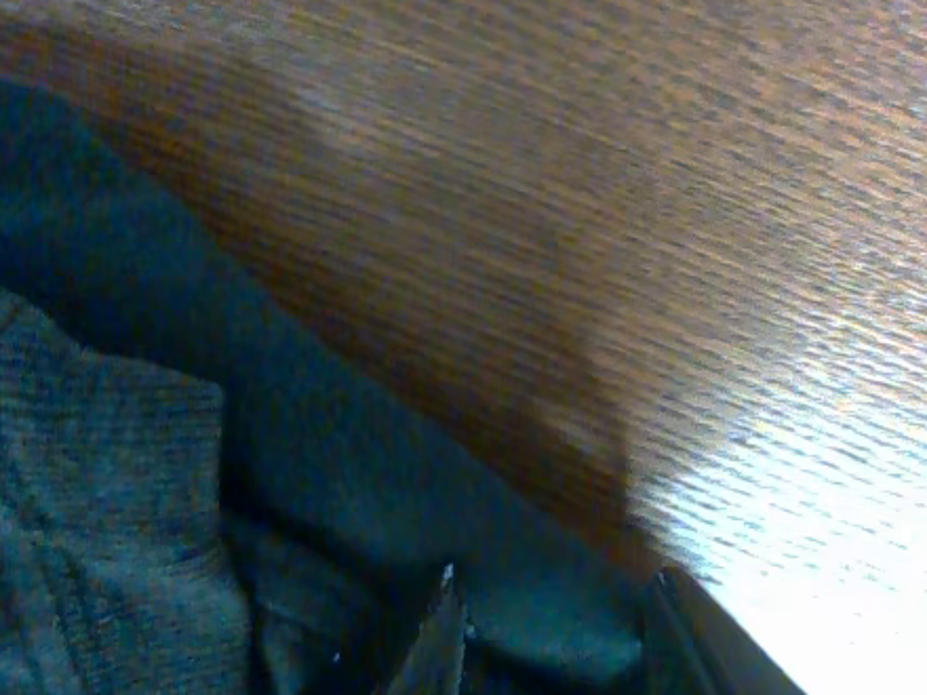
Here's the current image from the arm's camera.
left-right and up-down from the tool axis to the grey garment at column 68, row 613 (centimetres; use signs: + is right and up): [-6.9, -0.4]
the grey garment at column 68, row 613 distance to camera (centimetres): 9.7
